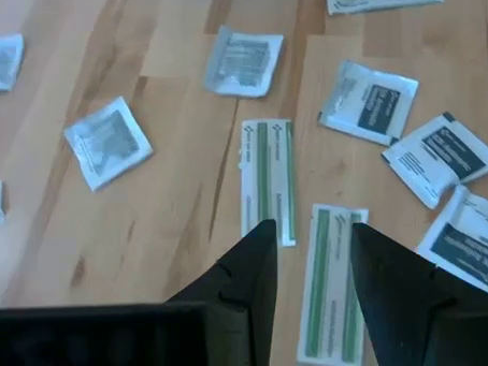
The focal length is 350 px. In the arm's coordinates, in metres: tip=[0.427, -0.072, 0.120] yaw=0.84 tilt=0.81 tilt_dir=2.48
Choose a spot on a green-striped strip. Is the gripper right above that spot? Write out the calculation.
Green-striped strip: pixel (335, 280)
Going straight down, the gripper lands at: (318, 288)
Offset right in the picture ≈ 0.010 m
Offset up in the picture ≈ 0.004 m
Picture right, in the arm's axes = (cos(yaw), sin(yaw)) = (cos(0.84), sin(0.84)) = (0.667, 0.745)
Picture up, in the arm's axes = (-sin(yaw), cos(yaw)) = (-0.745, 0.667)
Move = offset right * picture right + offset up * picture up = 0.010 * (0.667, 0.745) + 0.004 * (-0.745, 0.667) = (0.004, 0.010) m
Target = tip + move = (0.427, -0.072) + (0.004, 0.010) = (0.431, -0.062) m
Length of the move = sqrt(0.004^2 + 0.010^2) = 0.011 m
Lined up (within 0.02 m)? 0.011 < 0.02, so yes
